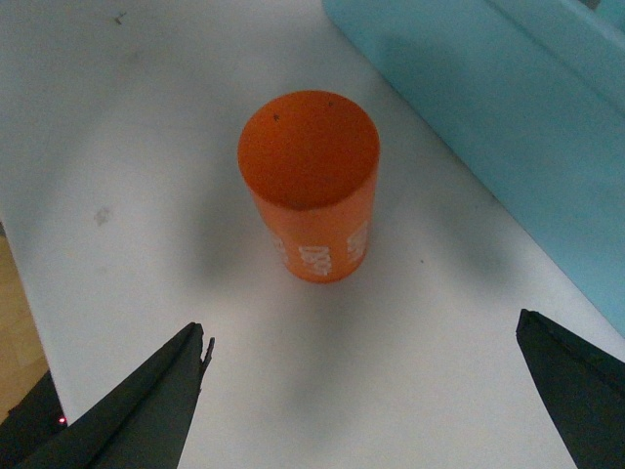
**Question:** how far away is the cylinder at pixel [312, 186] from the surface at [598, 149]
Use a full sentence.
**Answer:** Going straight from the surface at [598, 149] to the cylinder at pixel [312, 186] covers 8.9 centimetres.

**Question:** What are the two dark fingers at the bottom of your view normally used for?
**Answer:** They are used for gripping and holding objects.

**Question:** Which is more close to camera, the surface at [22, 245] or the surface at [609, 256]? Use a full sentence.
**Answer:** Comparing how far the surface at [22, 245] and the surface at [609, 256] are from the camera, the nearer is the surface at [609, 256].

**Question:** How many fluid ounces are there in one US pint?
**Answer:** 16 fluid ounces

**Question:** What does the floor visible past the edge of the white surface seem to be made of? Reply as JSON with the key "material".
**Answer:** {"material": "wood"}

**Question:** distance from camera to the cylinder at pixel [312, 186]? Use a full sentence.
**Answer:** The photo places the cylinder at pixel [312, 186] at a depth of 11.5 centimetres.

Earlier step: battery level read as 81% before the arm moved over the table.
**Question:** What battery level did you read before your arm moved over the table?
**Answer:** The battery level was 81%.

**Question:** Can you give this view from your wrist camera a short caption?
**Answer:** Orange cylinder on a white surface

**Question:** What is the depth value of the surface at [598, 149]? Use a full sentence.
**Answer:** In this image, the depth of the surface at [598, 149] is roughly 11.8 centimetres.

